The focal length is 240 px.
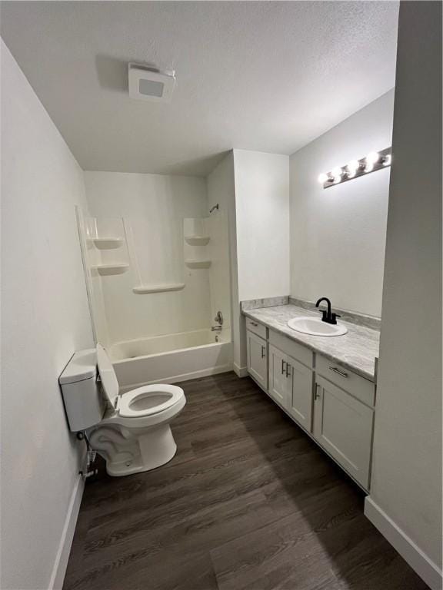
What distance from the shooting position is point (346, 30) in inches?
43.7

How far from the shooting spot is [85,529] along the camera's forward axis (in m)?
1.28

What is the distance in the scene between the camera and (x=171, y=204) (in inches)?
123

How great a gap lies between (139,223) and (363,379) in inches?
112

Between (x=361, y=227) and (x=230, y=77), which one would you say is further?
(x=361, y=227)

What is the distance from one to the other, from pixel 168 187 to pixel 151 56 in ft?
6.33

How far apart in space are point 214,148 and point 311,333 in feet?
6.31

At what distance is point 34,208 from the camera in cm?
122

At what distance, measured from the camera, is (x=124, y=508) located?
4.56ft

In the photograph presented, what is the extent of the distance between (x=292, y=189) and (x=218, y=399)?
2303mm

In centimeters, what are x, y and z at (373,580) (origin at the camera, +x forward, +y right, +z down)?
(103, 65, 123)

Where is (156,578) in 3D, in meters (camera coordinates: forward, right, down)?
(1.07, -0.29, 1.27)

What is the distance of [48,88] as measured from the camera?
4.48 ft

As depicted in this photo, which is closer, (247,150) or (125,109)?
(125,109)

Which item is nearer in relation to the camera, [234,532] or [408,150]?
[408,150]

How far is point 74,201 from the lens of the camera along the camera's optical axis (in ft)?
7.06

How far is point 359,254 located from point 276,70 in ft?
4.39

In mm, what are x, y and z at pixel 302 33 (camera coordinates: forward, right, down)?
(1111, 376, -1212)

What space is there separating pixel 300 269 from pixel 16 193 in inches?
90.9

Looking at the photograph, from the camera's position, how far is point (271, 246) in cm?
262

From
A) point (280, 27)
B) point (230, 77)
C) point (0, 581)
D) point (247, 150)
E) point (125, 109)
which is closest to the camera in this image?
point (0, 581)

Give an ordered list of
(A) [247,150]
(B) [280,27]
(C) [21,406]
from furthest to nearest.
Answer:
1. (A) [247,150]
2. (B) [280,27]
3. (C) [21,406]

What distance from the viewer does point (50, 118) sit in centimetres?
164
